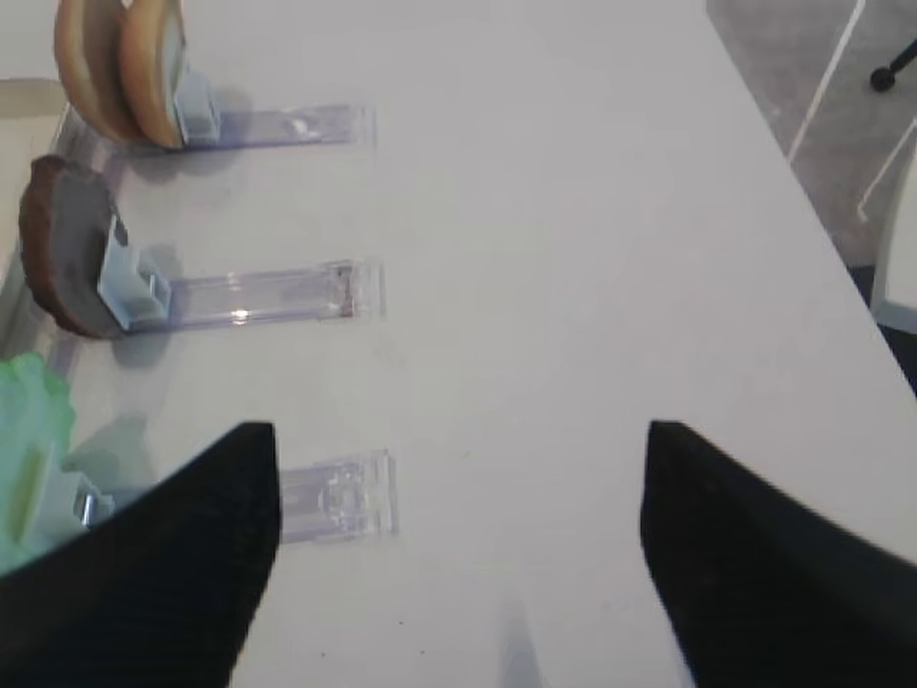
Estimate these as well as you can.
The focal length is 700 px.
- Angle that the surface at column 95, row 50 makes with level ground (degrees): 78
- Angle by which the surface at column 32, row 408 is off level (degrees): 88
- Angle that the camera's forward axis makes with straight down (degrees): 34
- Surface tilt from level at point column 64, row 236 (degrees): 90
